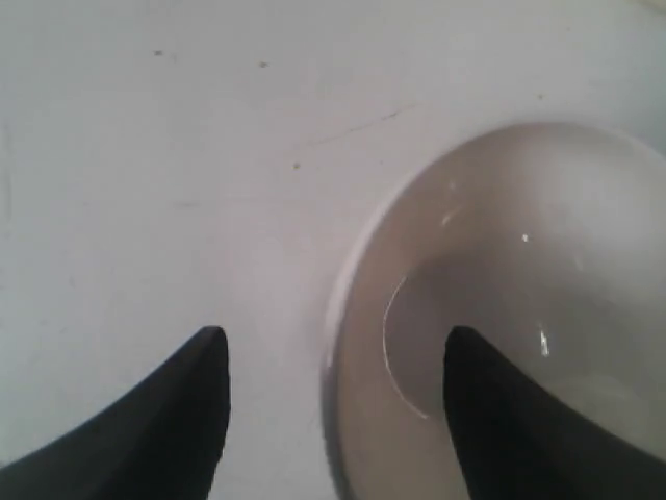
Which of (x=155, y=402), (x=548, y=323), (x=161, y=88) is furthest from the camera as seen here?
(x=548, y=323)

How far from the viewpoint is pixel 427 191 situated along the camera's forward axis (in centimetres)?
16.5

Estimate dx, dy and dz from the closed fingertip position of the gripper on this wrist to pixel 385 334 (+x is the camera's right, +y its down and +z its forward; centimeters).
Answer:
(1.5, 0.1, 3.6)

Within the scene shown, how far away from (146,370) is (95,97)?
7.5 cm

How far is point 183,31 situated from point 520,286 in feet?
0.428

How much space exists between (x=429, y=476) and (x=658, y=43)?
184mm

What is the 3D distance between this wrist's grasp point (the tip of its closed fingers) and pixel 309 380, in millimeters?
34

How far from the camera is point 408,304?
6.24 inches

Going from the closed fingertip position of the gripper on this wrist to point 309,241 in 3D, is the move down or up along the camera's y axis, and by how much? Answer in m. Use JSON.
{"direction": "up", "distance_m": 0.028}

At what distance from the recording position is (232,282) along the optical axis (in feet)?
0.480

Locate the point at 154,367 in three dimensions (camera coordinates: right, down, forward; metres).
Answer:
(-0.047, 0.038, 0.138)

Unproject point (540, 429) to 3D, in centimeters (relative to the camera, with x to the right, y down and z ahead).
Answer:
(3.1, 3.0, 7.7)

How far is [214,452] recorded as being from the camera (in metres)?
0.107

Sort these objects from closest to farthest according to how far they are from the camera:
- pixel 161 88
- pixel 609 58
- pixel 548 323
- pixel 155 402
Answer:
pixel 155 402 → pixel 161 88 → pixel 548 323 → pixel 609 58

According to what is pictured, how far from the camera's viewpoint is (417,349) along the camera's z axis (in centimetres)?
15.8

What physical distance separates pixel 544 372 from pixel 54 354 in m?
0.145

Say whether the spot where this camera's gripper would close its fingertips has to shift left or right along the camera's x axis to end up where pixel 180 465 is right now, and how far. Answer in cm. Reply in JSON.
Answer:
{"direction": "left", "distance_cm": 2.7}

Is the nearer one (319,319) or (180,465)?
(180,465)

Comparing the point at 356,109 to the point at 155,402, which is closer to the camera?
the point at 155,402

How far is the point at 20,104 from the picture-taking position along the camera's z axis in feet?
0.443

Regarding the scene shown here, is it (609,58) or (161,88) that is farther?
(609,58)

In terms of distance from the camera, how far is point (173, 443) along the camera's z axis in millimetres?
83

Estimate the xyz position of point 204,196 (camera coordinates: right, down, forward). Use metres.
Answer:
(-0.036, -0.009, 0.146)

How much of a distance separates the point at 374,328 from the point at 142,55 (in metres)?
0.103

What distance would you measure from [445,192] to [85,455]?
12.7 cm

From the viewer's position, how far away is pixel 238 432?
0.143 m

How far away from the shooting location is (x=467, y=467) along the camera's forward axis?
10.5 cm
